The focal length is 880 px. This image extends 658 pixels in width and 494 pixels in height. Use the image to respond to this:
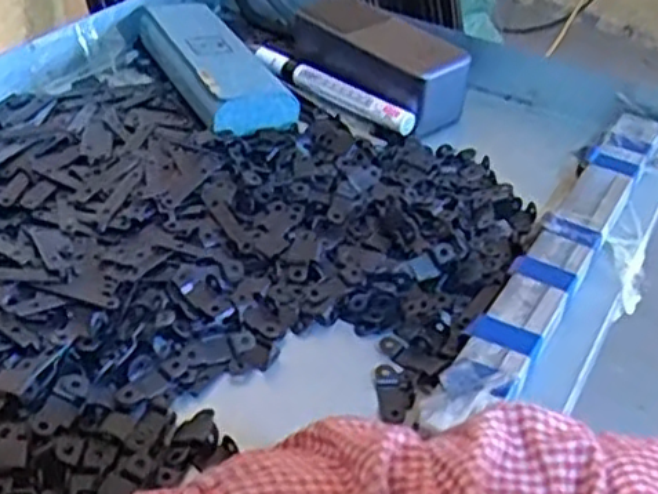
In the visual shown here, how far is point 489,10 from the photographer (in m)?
1.921

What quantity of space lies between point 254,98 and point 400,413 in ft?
0.819

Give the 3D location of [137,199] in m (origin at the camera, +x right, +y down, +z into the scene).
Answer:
(-0.105, -0.026, 0.484)

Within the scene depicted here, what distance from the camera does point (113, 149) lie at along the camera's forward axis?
0.528 meters

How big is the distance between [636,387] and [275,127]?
1.219 meters

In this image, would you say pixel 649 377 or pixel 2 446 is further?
pixel 649 377

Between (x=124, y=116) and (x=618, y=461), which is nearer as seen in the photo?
(x=618, y=461)

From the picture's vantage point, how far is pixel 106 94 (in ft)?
1.975

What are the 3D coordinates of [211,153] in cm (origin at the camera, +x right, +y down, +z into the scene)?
(-7.1, -5.7, 53.7)

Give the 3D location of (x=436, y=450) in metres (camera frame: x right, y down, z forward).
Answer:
(0.036, 0.067, 0.292)

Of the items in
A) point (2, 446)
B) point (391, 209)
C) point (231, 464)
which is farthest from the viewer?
point (391, 209)

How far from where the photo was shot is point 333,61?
25.02 inches

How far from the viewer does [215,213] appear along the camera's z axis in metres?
0.486

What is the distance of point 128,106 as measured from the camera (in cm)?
58.7

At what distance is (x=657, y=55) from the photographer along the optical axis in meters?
2.451

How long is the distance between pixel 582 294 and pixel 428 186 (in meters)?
0.116

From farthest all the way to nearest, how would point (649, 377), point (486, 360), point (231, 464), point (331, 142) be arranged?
point (649, 377)
point (331, 142)
point (486, 360)
point (231, 464)

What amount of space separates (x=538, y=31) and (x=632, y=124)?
2105mm

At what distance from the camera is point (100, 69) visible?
0.626 metres

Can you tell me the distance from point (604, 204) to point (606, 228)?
1.5 centimetres

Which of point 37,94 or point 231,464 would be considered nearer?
point 231,464

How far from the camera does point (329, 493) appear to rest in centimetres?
27.2

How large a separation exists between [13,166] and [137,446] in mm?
213
